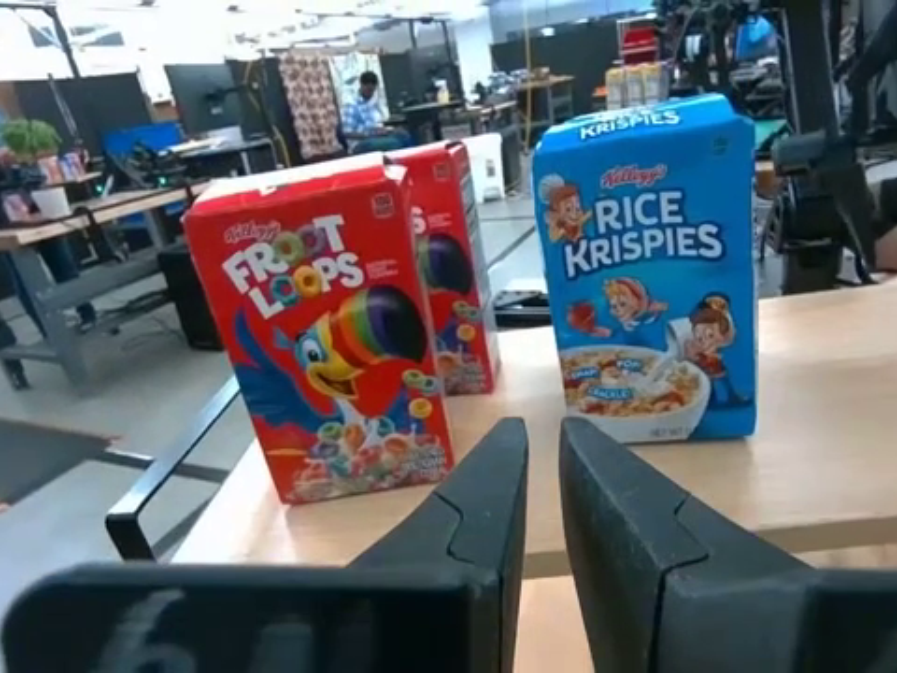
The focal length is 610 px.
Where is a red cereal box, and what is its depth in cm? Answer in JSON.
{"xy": [299, 240], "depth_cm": 20.1}
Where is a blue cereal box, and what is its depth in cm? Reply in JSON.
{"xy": [645, 169], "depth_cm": 20.4}
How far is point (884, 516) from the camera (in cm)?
19.2
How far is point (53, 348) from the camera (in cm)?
284.6
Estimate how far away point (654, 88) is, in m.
1.784
